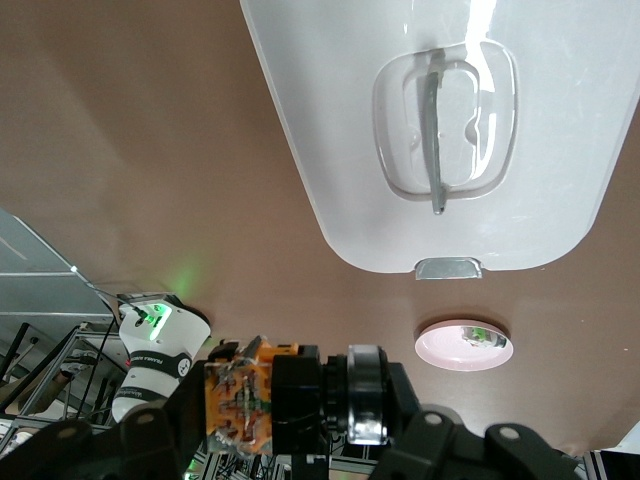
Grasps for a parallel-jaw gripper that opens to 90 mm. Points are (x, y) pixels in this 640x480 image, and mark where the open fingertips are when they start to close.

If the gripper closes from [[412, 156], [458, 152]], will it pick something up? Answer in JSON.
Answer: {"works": true}

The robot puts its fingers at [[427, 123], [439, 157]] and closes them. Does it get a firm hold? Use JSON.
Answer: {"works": false, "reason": "too_narrow"}

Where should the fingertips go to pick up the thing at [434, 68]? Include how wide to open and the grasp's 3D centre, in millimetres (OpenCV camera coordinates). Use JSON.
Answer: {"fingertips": [[412, 143], [455, 139]], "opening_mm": 30, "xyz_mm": [79, -74, 277]}

